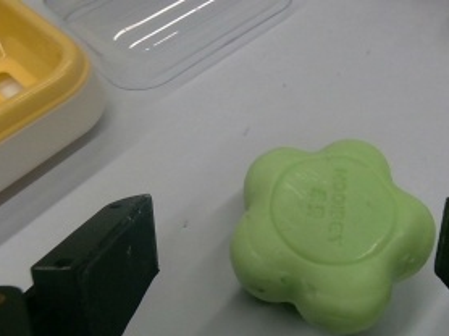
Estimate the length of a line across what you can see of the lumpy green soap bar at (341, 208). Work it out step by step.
True size ≈ 5.8 cm
Endpoints: (296, 304), (371, 145)
Apparent size = sqrt((371 - 296)^2 + (304 - 145)^2) = 176 px
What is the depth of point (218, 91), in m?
0.18
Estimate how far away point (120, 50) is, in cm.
19.9
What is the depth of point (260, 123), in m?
0.17
